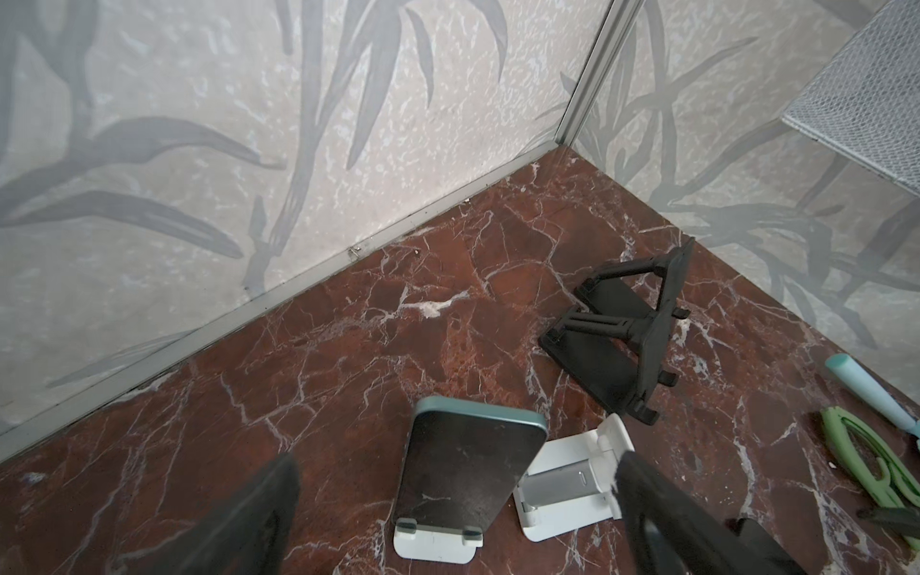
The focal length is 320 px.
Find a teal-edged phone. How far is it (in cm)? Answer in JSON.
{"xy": [463, 492], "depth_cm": 20.4}
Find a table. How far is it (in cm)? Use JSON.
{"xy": [348, 348], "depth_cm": 33.1}
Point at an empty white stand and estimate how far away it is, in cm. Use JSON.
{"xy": [561, 492], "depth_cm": 25.0}
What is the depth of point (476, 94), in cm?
42.1
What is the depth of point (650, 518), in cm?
7.8
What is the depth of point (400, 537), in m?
0.248
